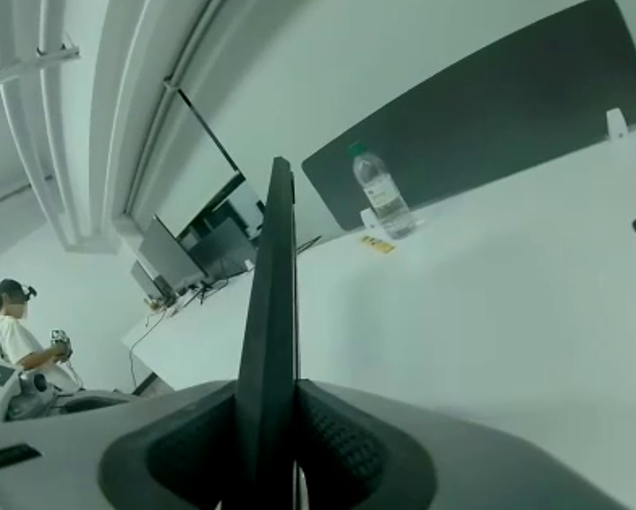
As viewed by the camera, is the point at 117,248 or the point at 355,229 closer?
the point at 355,229

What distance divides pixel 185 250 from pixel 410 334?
968mm

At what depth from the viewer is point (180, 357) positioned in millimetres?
658

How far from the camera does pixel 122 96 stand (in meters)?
0.872

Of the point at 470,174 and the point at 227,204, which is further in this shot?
the point at 227,204

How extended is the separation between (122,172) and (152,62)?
992 mm

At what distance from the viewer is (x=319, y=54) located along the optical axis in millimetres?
681

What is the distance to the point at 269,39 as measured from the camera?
2.297 feet

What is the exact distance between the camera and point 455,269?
0.345m

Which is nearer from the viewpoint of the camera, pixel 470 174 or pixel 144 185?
pixel 470 174

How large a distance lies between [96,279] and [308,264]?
297.9 cm

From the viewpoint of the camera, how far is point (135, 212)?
6.599 feet

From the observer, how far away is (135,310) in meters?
2.426

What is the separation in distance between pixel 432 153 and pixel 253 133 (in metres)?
0.773

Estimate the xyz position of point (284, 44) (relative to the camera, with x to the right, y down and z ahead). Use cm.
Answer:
(-9.2, -73.3, 69.6)

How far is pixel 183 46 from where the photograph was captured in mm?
797

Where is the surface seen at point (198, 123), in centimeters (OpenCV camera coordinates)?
(-58.6, -67.4, 105.9)

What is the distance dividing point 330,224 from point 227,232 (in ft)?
1.474

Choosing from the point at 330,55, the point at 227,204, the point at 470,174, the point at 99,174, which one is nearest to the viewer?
the point at 470,174

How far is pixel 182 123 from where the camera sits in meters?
1.102

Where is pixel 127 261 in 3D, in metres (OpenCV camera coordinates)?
(-2.362, 0.073, 2.490)

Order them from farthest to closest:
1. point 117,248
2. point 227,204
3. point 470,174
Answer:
point 117,248 > point 227,204 > point 470,174

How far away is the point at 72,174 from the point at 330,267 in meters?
2.472
